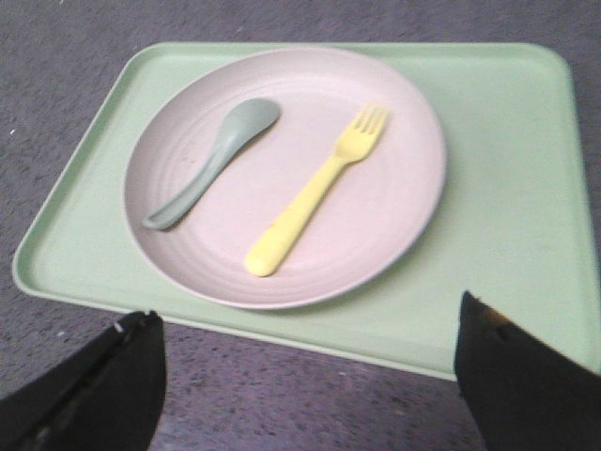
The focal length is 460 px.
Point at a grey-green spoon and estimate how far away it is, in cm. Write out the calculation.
Pixel: (254, 116)
Opposite edges: (146, 226), (268, 99)
Size in pixels = sqrt((268 - 146)^2 + (226 - 99)^2) = 176 px
Physical size ≈ 13.9 cm
Depth = focal length * physical size / size in pixels = 460 * 13.9 / 176 = 36.3 cm
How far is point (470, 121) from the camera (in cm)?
34.0
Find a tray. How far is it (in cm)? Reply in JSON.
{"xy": [508, 237], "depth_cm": 28.7}
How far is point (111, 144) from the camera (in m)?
0.400
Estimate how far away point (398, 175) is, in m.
0.326
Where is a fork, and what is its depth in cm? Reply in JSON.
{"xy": [358, 140], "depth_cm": 34.2}
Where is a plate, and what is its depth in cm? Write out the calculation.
Pixel: (377, 210)
Opposite edges: (125, 209), (443, 146)
Size in pixels = sqrt((443 - 125)^2 + (209 - 146)^2) = 324 px
Physical size ≈ 21.7 cm
Depth = focal length * physical size / size in pixels = 460 * 21.7 / 324 = 30.8 cm
